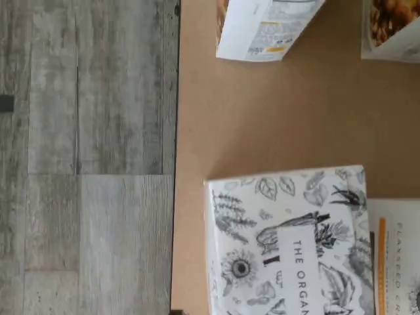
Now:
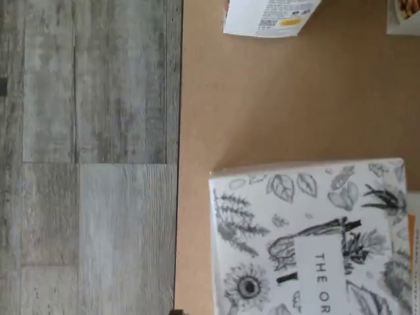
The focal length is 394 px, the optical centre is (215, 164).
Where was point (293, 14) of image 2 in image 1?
[277, 42]
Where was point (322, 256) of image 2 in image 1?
[299, 242]
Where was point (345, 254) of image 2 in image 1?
[317, 241]
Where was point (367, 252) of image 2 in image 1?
[335, 239]
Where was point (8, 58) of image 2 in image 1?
[15, 76]
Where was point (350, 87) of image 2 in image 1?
[328, 106]
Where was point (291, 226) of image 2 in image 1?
[274, 218]
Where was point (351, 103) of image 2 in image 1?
[330, 120]
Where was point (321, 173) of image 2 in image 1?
[298, 177]
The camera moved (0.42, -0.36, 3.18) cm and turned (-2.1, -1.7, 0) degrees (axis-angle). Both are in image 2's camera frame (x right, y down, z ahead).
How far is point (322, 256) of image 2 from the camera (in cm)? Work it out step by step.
In image 1: (299, 242)
Lens distortion: small
Corrected for the turn = (299, 242) rotated by (2.1, 1.7, 0) degrees = (311, 228)
Disparity in y = 228 - 256 = -28 px
Pixels from centre = 228 - 164 = 64 px
Depth = (focal length · move down - pixels from centre · move ahead) / disparity = (394 · (-0.36) - 64 · 3.18) / (-28) = (-141.84 - 203.52) / (-28) = -345.36 / (-28) = 12.3 cm
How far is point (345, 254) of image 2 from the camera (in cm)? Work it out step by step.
In image 1: (317, 241)
Lens distortion: small
Corrected for the turn = (317, 241) rotated by (2.1, 1.7, 0) degrees = (329, 227)
Disparity in y = 227 - 254 = -27 px
Pixels from centre = 227 - 164 = 63 px
Depth = (focal length · move down - pixels from centre · move ahead) / disparity = (394 · (-0.36) - 63 · 3.18) / (-27) = (-141.84 - 200.34) / (-27) = -342.18 / (-27) = 12.7 cm
